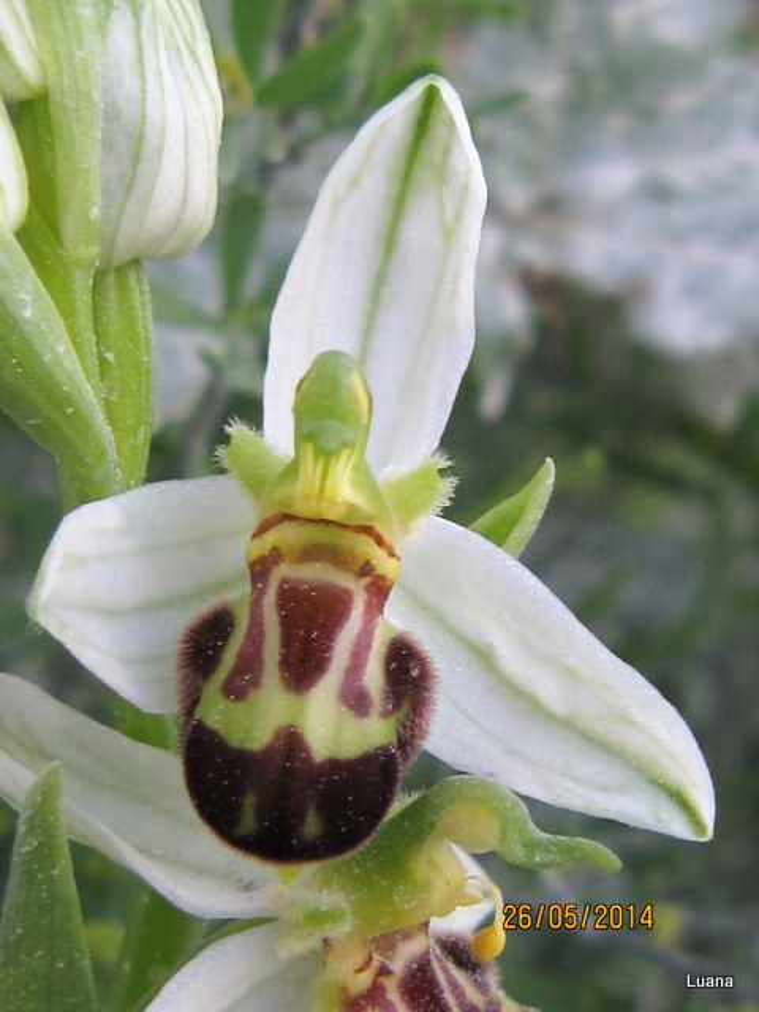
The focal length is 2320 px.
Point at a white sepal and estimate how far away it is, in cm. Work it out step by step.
Position in the image: (388, 274)
Edge pixels: (375, 470), (429, 78)
Span in pixels = √((429 − 375)² + (470 − 78)²) = 396 px
True span ≈ 1.5 cm
Distance = focal length × true span / span in pixels = 2320 × 1.5 / 396 = 8.8 cm
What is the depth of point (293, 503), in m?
0.080
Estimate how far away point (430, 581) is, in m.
0.083
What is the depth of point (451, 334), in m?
0.085
